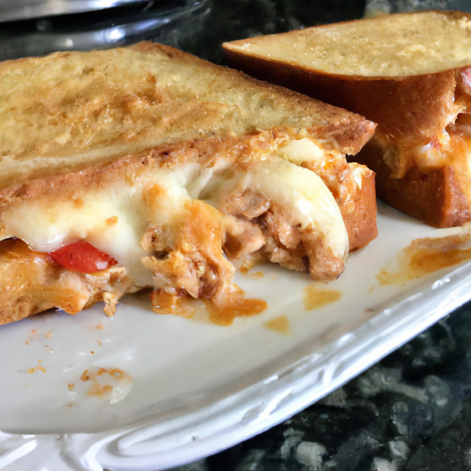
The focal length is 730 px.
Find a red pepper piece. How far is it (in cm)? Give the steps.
Location: (83, 257)
Endpoints: (49, 253), (117, 262)
Size in the image = √((117 - 49)² + (262 - 253)²) = 69 px
Actual size ≈ 2.1 cm
Depth = focal length · actual size / size in the image = 730 · 2.1 / 69 = 22.2 cm
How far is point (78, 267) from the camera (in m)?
0.225
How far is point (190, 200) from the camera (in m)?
0.223
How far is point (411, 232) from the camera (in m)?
0.253
